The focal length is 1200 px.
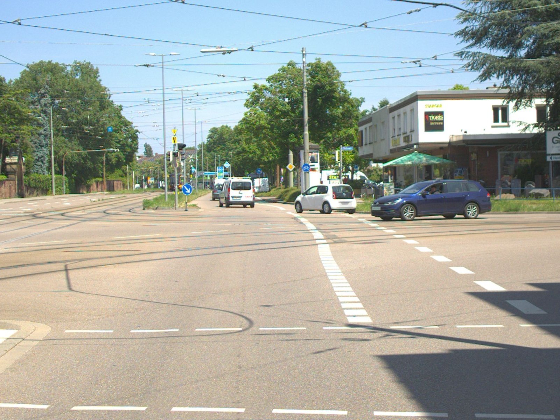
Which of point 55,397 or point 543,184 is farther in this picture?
point 543,184

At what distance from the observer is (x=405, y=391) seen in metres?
8.87

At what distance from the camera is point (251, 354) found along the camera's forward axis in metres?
10.7

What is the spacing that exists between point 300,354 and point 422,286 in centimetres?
665

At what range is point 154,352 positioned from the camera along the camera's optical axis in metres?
10.8

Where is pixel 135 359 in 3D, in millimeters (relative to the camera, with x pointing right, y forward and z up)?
(-1268, 10530, -1310)

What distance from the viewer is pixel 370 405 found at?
8370 mm

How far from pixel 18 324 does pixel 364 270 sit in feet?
27.4

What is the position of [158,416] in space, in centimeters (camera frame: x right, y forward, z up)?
(-81, 797, -136)

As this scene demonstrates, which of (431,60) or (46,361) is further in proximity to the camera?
(431,60)

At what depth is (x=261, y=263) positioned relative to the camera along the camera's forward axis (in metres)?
21.8

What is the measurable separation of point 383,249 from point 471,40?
4434cm

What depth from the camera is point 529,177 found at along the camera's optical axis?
69425mm

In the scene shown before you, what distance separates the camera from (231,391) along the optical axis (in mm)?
8784

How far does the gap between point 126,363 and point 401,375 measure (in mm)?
2398

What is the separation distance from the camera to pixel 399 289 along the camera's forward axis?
16.6m

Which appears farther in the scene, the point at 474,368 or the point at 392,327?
the point at 392,327

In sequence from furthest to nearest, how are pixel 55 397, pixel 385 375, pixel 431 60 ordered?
pixel 431 60, pixel 385 375, pixel 55 397

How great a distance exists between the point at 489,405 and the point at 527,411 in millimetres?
285

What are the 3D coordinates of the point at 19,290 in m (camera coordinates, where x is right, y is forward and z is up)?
(-3.64, 16.74, -1.12)

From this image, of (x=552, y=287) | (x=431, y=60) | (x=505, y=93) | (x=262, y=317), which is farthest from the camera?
(x=505, y=93)

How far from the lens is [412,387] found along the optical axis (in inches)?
356

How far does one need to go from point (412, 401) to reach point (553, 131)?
201ft
